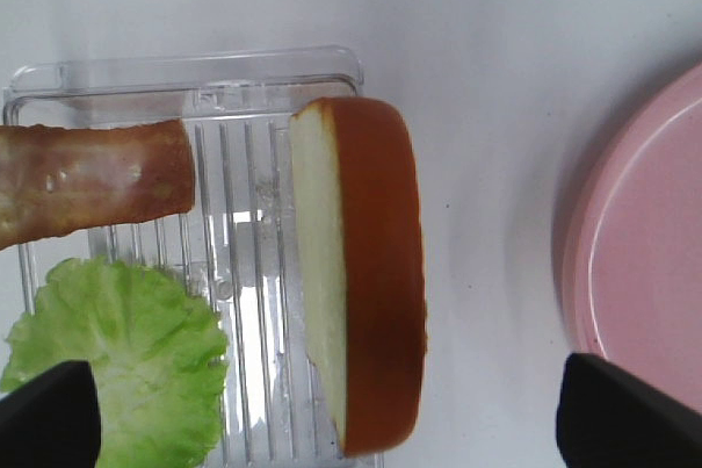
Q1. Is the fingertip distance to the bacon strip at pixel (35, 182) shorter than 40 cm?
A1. Yes.

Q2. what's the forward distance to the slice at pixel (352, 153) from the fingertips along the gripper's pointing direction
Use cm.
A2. 3.1 cm in the pointing direction.

